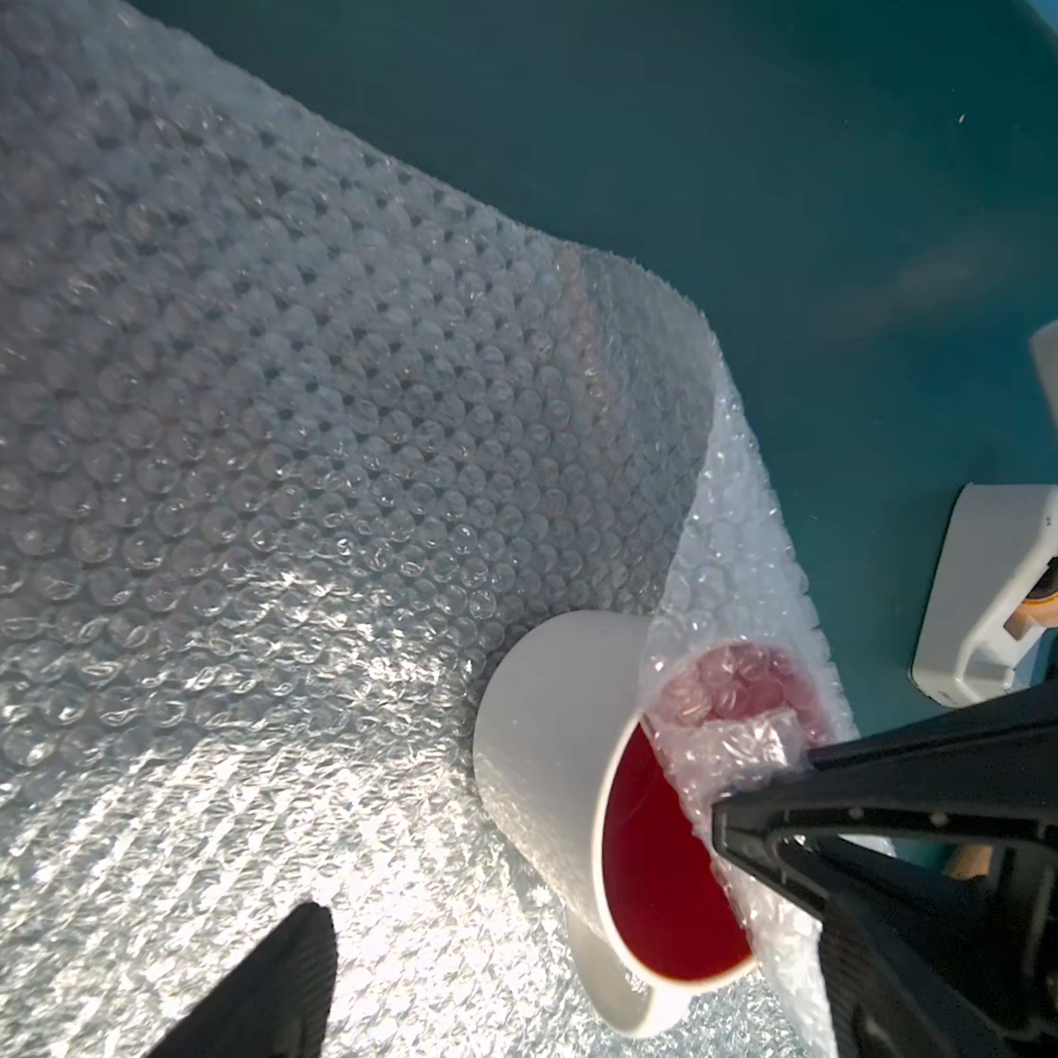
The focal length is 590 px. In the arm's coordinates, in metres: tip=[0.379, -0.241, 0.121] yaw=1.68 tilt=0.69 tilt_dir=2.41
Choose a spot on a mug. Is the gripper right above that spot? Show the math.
Mug: pixel (548, 725)
Spot straight below the gripper: (406, 709)
Offset right in the picture ≈ 0.024 m
Offset up in the picture ≈ 0.004 m
Picture right, in the arm's axes = (cos(yaw), sin(yaw)) = (cos(1.68), sin(1.68)) = (-0.109, 0.994)
Picture up, in the arm's axes = (-sin(yaw), cos(yaw)) = (-0.994, -0.109)
Move = offset right · picture right + offset up · picture up = 0.024 · (-0.109, 0.994) + 0.004 · (-0.994, -0.109) = (-0.007, 0.023) m
New position = tip + move = (0.379, -0.241) + (-0.007, 0.023) = (0.372, -0.218) m
Distance to move = √((-0.007)² + 0.023²) = 0.024 m
Lined up (within 0.02 m)? 0.024 ≥ 0.02, so no
